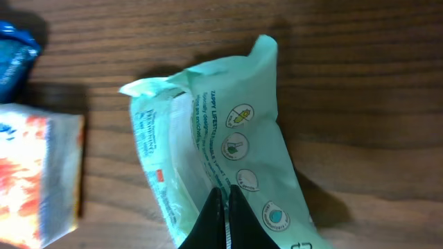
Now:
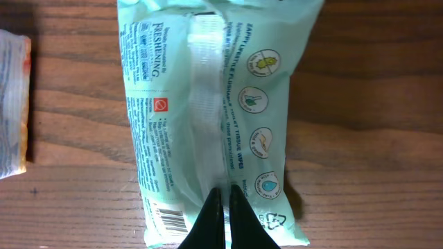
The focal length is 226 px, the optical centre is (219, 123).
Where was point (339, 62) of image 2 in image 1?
[366, 132]
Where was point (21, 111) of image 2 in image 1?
[75, 177]
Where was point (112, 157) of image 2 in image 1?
[150, 218]
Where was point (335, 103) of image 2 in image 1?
[364, 172]
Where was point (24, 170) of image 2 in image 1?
[76, 228]
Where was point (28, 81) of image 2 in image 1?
[81, 151]
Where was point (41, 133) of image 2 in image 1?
[89, 194]
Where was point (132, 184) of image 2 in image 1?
[167, 243]
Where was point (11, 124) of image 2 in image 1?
[66, 191]
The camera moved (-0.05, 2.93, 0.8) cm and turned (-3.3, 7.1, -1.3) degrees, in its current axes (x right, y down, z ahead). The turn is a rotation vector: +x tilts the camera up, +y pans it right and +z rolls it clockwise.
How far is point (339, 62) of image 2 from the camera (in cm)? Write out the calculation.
Match in image 1: (366, 132)
Lens distortion: small
With the camera's turn undone = (366, 132) rotated by (3.3, -7.1, 1.3) degrees = (329, 122)
Shift in y = 122 − 62 = 60 px
Pixels from centre = 122 − 123 = -1 px
Depth = (focal length × move down − pixels from centre × move ahead) / shift = (226 × 2.93 − (-1) × 0.8) / 60 = (662.18 − (-0.8)) / 60 = 662.98 / 60 = 11.0 cm
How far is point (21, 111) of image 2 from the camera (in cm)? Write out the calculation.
Match in image 1: (75, 177)
Lens distortion: small
With the camera's turn undone = (75, 177) rotated by (3.3, -7.1, 1.3) degrees = (33, 164)
Shift in y = 164 − 111 = 53 px
Pixels from centre = 164 − 123 = 41 px
Depth = (focal length × move down − pixels from centre × move ahead) / shift = (226 × 2.93 − 41 × 0.8) / 53 = (662.18 − 32.8) / 53 = 629.38 / 53 = 11.9 cm
